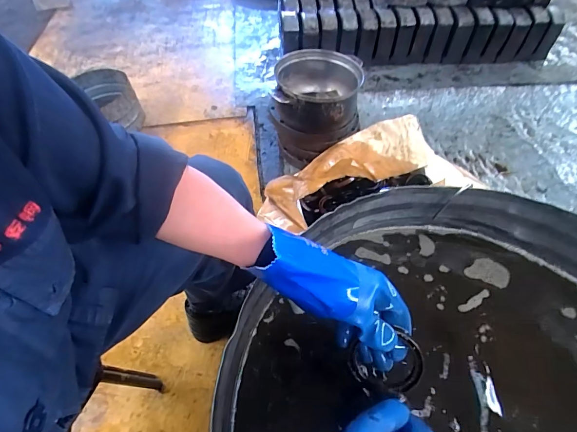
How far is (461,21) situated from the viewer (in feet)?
4.133

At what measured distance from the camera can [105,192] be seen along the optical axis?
0.305 meters

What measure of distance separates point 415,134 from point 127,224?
805mm

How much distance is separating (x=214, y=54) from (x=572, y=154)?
135.6 cm

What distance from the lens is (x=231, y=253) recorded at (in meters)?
0.378

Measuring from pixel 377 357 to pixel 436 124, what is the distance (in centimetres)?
93.8

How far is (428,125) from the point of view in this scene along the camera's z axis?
1139 mm

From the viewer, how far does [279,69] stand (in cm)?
88.4

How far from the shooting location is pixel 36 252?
0.822 ft

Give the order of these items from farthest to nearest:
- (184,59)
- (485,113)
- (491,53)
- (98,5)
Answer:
(98,5) > (184,59) > (491,53) > (485,113)

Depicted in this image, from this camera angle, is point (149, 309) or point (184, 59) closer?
point (149, 309)

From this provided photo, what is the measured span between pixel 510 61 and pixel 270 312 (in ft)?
4.751

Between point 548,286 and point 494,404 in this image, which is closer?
point 494,404

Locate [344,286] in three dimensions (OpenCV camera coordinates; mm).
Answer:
(59, 75, 365)

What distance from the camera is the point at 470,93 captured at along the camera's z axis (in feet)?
3.849

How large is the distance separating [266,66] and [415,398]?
4.142 feet

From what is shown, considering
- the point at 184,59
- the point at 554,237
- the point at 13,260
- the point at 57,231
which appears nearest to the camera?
the point at 13,260

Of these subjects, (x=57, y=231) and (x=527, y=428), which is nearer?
(x=57, y=231)

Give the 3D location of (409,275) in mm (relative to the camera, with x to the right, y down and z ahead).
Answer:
(190, 93, 537)

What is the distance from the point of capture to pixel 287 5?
4.637 feet

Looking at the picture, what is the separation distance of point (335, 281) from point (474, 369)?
0.255 m

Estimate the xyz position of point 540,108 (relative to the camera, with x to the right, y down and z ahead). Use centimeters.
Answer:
(82.8, -35.3, 112.8)

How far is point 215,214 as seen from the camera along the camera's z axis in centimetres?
36.6
